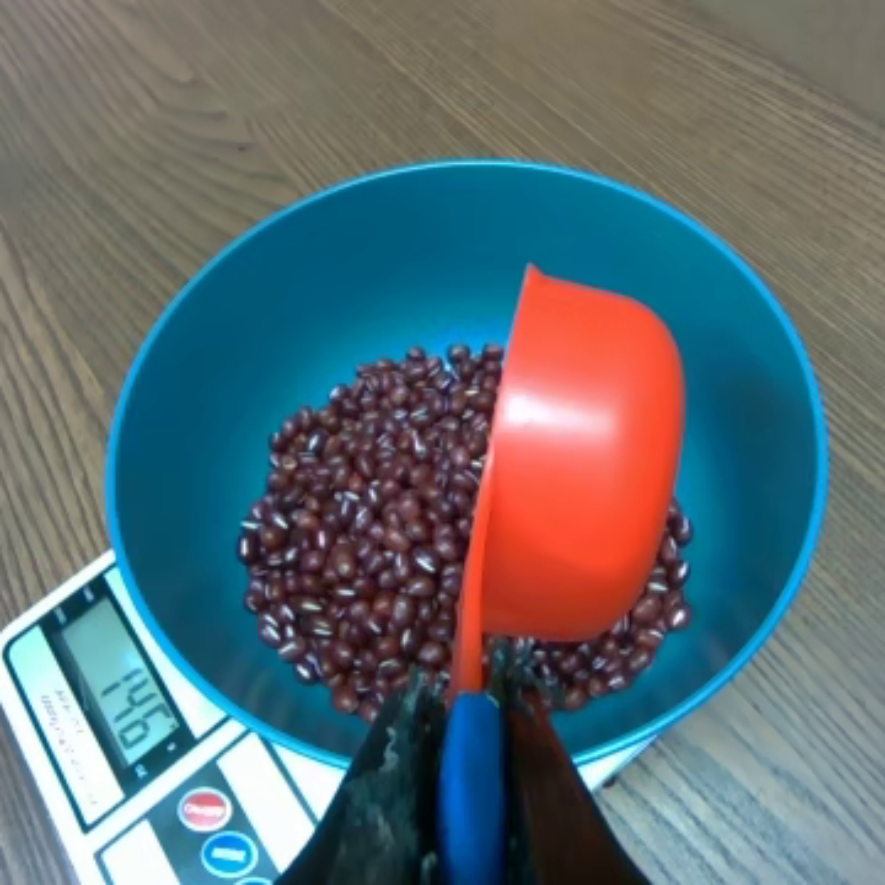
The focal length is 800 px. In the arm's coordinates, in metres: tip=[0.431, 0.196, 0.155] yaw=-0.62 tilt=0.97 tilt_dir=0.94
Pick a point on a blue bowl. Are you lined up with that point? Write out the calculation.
Blue bowl: pixel (377, 271)
Going straight down, the gripper lands at: (485, 839)
Error right in the picture ≈ -0.035 m
Error up in the picture ≈ 0.154 m
Picture right, in the arm's axes = (cos(yaw), sin(yaw)) = (cos(-0.62), sin(-0.62)) = (0.814, -0.581)
Picture up, in the arm's axes = (-sin(yaw), cos(yaw)) = (0.581, 0.814)
Move = error right · picture right + error up · picture up = -0.035 · (0.814, -0.581) + 0.154 · (0.581, 0.814) = (0.061, 0.146) m
Goal = tip + move = (0.431, 0.196) + (0.061, 0.146) = (0.492, 0.342) m
Distance to move = √(0.061² + 0.146²) = 0.158 m
Lined up (within 0.02 m)? 0.158 ≥ 0.02, so no
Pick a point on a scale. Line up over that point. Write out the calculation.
Scale: pixel (185, 802)
Going straight down, the gripper lands at: (485, 839)
Error right in the picture ≈ -0.086 m
Error up in the picture ≈ 0.009 m
Picture right, in the arm's axes = (cos(yaw), sin(yaw)) = (cos(-0.62), sin(-0.62)) = (0.814, -0.581)
Picture up, in the arm's axes = (-sin(yaw), cos(yaw)) = (0.581, 0.814)
Move = error right · picture right + error up · picture up = -0.086 · (0.814, -0.581) + 0.009 · (0.581, 0.814) = (-0.065, 0.057) m
Goal = tip + move = (0.431, 0.196) + (-0.065, 0.057) = (0.366, 0.253) m
Distance to move = √((-0.065)² + 0.057²) = 0.086 m
Lined up to begin with (within 0.02 m)? 0.086 ≥ 0.02, so no
